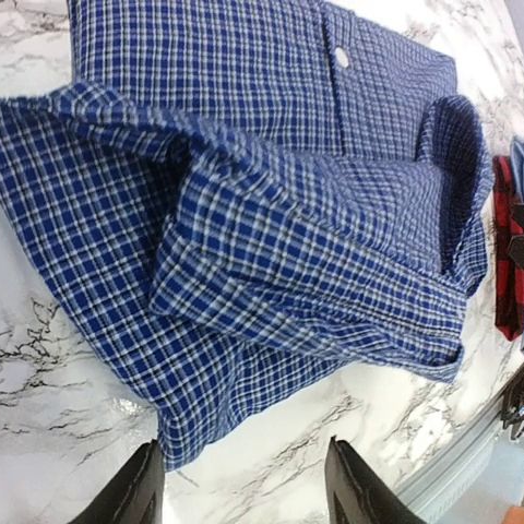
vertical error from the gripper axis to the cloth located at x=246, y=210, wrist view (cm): 6 up
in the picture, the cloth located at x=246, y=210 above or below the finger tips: above
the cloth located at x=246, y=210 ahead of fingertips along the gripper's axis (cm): 5
